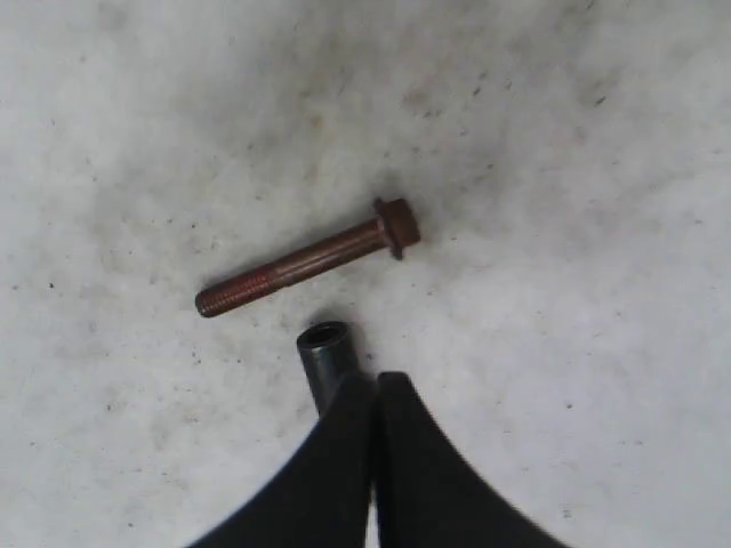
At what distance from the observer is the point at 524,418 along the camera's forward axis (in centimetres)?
20.5

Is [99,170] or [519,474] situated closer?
[99,170]

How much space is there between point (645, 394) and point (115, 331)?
18.5 centimetres

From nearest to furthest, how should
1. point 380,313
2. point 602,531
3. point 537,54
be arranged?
point 537,54 → point 380,313 → point 602,531

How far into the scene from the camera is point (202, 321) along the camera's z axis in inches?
7.37

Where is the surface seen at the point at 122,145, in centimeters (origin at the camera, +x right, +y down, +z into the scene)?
(-7.1, -3.0, 16.6)

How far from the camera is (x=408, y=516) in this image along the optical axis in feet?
0.216

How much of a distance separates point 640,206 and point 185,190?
142 mm

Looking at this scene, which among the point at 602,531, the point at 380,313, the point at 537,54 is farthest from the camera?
the point at 602,531

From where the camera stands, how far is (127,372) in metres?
0.193

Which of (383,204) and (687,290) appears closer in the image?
(383,204)

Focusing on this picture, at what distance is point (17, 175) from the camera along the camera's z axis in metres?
0.168

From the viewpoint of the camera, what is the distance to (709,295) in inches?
7.55

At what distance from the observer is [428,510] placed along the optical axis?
2.66 inches

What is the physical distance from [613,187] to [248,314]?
0.124 m

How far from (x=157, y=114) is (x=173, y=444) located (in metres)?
0.116

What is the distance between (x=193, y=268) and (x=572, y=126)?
12.5 cm

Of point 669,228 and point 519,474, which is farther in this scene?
point 519,474

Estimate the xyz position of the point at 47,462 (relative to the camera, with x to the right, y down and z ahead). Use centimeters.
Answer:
(-11.4, 7.7, 20.4)

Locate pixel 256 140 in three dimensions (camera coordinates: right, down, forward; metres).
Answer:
(-0.033, -0.032, 0.167)

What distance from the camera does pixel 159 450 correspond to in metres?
0.204

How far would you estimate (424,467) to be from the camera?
0.078 meters

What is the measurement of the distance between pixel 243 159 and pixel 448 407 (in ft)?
0.366
